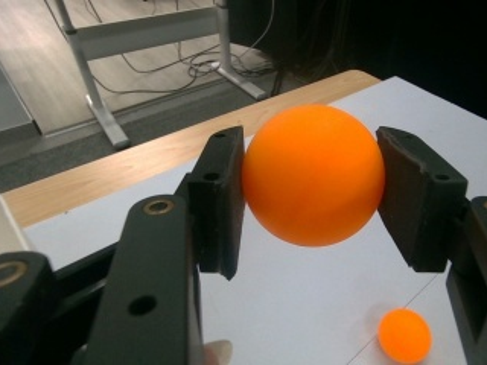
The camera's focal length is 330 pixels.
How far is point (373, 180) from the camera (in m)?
0.097
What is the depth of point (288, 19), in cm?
184.1
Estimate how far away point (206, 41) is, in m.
2.576
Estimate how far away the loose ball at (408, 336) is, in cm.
24.9
